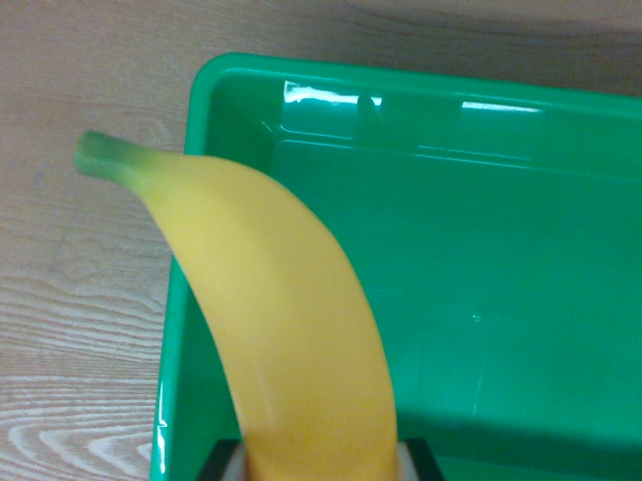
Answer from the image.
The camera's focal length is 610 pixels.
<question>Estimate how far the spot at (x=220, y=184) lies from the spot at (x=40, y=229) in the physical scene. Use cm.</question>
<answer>about 41.0 cm</answer>
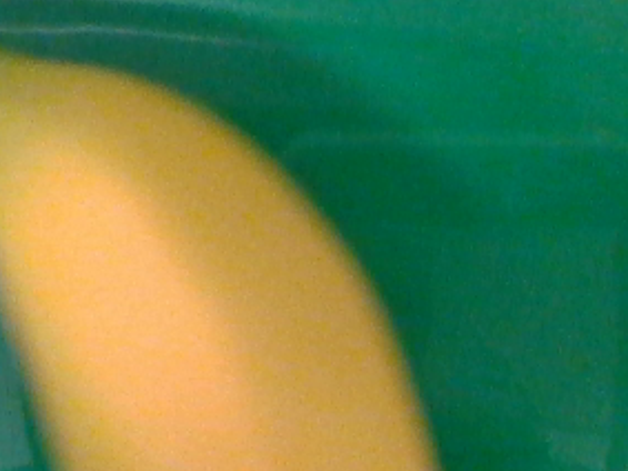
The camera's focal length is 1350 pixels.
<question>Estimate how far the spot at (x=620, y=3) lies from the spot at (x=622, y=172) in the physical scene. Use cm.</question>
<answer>about 1.9 cm</answer>
